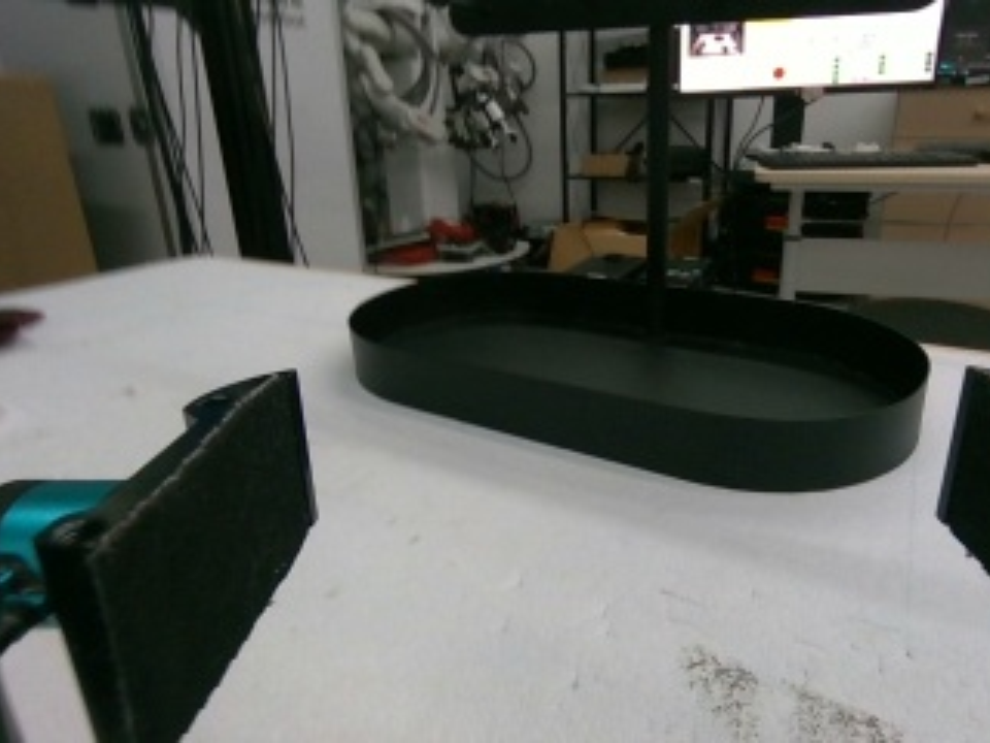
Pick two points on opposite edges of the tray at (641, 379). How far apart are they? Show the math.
Physical size ≈ 25.2 cm
Edge pixels: (353, 344), (921, 415)
Apparent size = √((921 - 353)² + (415 - 344)²) = 572 px
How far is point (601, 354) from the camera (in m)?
0.39
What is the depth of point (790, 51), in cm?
154.6
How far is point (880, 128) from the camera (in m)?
2.60
